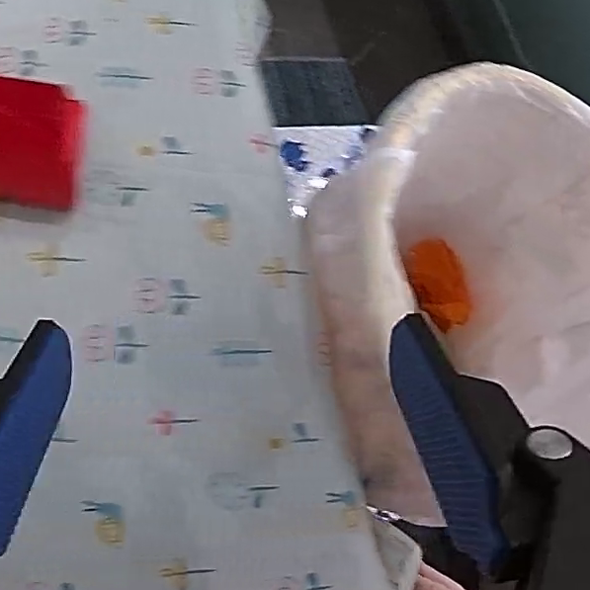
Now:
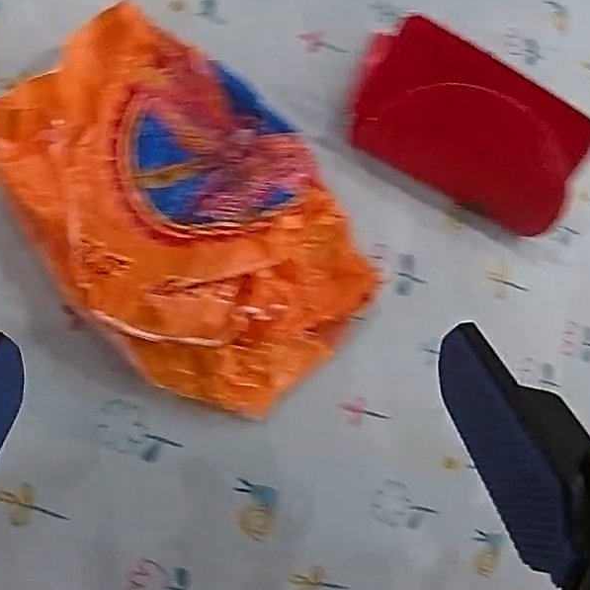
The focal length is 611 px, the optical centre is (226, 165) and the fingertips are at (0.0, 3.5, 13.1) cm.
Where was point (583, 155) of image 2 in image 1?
[69, 125]
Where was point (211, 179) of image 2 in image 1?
out of view
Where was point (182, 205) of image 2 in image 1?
out of view
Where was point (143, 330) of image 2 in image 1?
out of view
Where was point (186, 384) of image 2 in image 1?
out of view
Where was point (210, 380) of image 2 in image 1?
out of view
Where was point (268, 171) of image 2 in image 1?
out of view
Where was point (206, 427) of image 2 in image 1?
out of view
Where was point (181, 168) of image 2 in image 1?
out of view
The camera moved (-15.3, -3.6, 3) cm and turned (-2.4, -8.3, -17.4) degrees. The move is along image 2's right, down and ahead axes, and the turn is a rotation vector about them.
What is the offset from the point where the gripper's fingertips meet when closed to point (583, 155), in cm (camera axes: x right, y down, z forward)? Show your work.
Match in image 1: (69, 125)
Lens distortion: too large to triangulate
Depth by eye ≈ 19.6 cm
Right of the camera ≈ 13.1 cm
Down from the camera ≈ -0.4 cm
Offset = (right, down, depth) - fingertips = (13.1, -0.4, 19.6) - (0.0, 3.5, 13.1) = (13.1, -3.9, 6.5) cm
If I closed now, would that point be between the fingertips? no
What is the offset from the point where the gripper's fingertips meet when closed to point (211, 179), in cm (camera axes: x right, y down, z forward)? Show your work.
Match in image 1: out of view, so can't triangulate
Depth by eye ≈ 19.3 cm
Right of the camera = (x - centre x) × depth / focal length = (211 - 226) × 19.3 / 611 = -0.5 cm
Down from the camera = (y - centre y) × depth / focal length = (179 - 165) × 19.3 / 611 = 0.4 cm
Offset = (right, down, depth) - fingertips = (-0.5, 0.4, 19.3) - (0.0, 3.5, 13.1) = (-0.5, -3.1, 6.2) cm
If I closed now, would that point be between the fingertips? no
